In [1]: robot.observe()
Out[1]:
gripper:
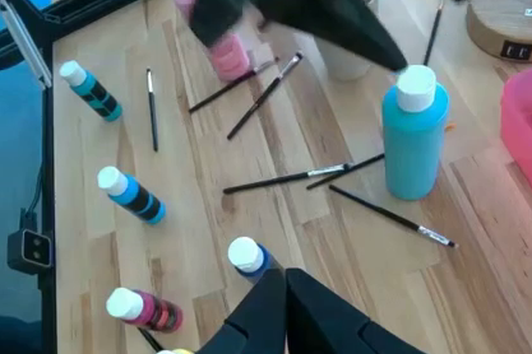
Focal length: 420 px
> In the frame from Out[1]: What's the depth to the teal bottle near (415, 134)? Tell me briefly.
In camera coordinates, the teal bottle near (415, 134) has a depth of 318mm.
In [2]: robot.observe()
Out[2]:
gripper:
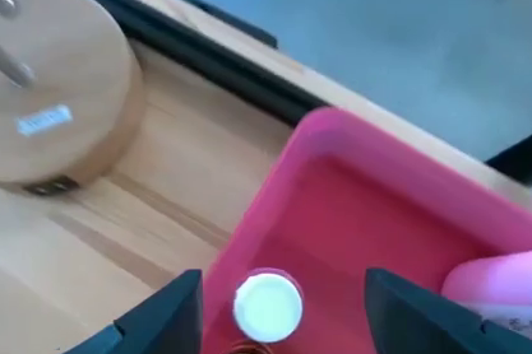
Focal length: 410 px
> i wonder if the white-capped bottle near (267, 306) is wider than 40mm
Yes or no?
no
